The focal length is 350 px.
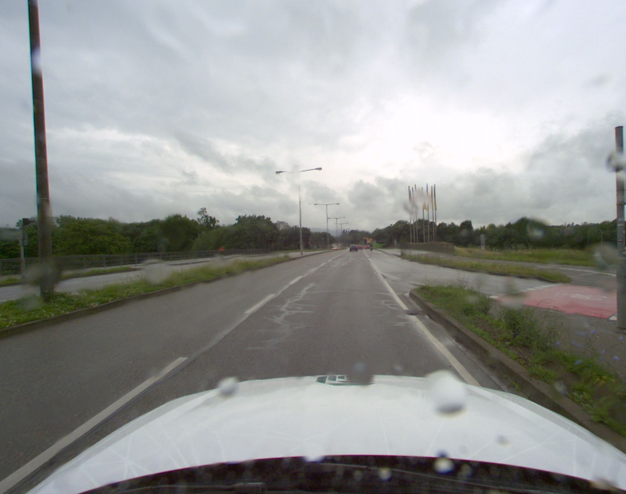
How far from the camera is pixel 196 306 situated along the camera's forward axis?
8.78 metres

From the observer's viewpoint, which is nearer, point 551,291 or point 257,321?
point 257,321

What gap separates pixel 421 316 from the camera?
6.91 metres

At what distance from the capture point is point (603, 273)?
1448 centimetres

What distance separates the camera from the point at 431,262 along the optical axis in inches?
975

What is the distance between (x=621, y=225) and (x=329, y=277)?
10.8 meters

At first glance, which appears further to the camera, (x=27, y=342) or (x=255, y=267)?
(x=255, y=267)

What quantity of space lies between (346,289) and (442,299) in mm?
3778

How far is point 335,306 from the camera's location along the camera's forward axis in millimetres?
8272

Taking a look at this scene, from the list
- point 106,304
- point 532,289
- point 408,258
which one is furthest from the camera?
point 408,258

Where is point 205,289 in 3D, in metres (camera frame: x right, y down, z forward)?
(-3.53, 1.40, 12.06)

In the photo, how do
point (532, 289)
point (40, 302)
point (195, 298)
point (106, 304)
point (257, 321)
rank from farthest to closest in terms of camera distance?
point (532, 289)
point (195, 298)
point (106, 304)
point (40, 302)
point (257, 321)

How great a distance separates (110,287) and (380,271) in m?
12.6

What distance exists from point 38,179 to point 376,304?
8000 millimetres

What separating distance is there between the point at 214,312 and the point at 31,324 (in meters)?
3.14

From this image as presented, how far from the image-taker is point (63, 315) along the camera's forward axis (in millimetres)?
7500

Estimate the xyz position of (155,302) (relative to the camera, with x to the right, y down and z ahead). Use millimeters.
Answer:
(-4127, 1443, 9664)

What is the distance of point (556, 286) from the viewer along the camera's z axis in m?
11.8

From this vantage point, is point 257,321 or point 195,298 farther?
point 195,298

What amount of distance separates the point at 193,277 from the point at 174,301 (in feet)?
15.6

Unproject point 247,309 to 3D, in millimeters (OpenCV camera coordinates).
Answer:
(-1477, 1421, 8187)

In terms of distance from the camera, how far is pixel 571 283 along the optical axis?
13.1 meters

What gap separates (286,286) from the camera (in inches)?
479
